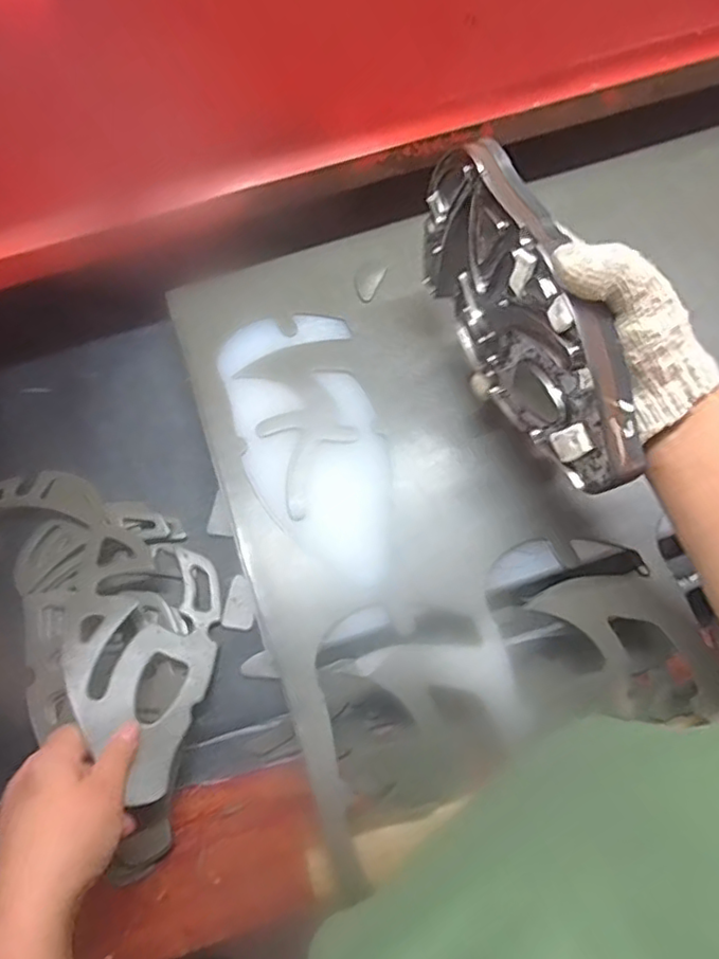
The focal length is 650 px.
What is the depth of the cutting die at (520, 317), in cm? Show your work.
Edge pixels: (446, 153), (617, 488)
Physical size ≈ 24.0 cm
Size in the image = sqrt((617 - 446)^2 + (488 - 153)^2) = 376 px
Distance from the camera = focal length * physical size / size in the image = 650 * 24.0 / 376 = 41.5 cm
